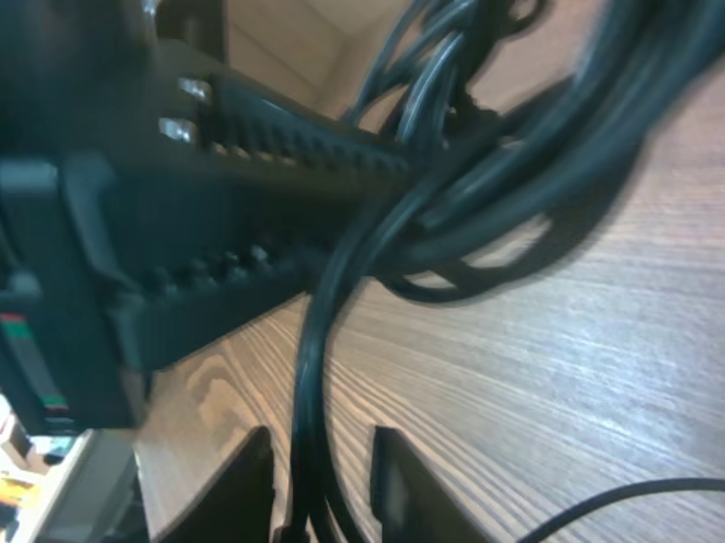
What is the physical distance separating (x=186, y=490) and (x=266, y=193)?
0.54m

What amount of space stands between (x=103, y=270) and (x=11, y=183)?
19mm

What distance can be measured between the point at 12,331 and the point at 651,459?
0.22 m

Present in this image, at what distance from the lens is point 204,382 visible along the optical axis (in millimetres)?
634

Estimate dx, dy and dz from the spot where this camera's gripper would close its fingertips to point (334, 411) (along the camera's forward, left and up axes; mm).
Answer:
(288, 16, -75)

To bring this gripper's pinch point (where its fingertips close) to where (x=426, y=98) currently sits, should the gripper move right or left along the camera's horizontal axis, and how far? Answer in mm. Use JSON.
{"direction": "right", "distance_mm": 22}

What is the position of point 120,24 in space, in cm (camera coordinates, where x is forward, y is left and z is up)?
(9.5, 4.9, 5.0)

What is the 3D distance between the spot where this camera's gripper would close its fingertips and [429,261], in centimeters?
4.1

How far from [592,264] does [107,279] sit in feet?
0.81

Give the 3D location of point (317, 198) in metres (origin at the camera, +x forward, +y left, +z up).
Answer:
(0.092, 0.009, 0.014)

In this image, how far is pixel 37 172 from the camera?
0.222 feet

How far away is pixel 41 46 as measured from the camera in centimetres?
7.5

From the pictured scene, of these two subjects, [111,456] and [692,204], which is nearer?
[692,204]

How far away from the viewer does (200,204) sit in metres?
0.08

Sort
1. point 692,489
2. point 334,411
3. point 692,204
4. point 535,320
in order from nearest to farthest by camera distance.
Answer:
point 692,489 → point 692,204 → point 535,320 → point 334,411

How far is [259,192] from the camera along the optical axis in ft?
0.28

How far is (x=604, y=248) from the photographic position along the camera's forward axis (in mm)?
264

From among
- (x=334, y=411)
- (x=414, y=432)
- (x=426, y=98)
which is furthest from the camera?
(x=334, y=411)

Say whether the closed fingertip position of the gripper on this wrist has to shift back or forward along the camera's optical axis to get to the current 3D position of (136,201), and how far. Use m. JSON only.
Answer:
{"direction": "back", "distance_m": 0.020}

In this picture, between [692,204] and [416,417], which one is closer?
[692,204]

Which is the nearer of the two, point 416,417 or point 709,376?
point 709,376

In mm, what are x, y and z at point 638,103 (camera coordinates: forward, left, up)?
(64, -35, 21)

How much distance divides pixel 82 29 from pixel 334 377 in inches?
13.61

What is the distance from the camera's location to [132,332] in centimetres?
8.9

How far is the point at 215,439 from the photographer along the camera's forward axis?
53.3 cm

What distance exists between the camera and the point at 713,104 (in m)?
0.26

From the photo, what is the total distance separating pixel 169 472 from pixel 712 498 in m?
0.57
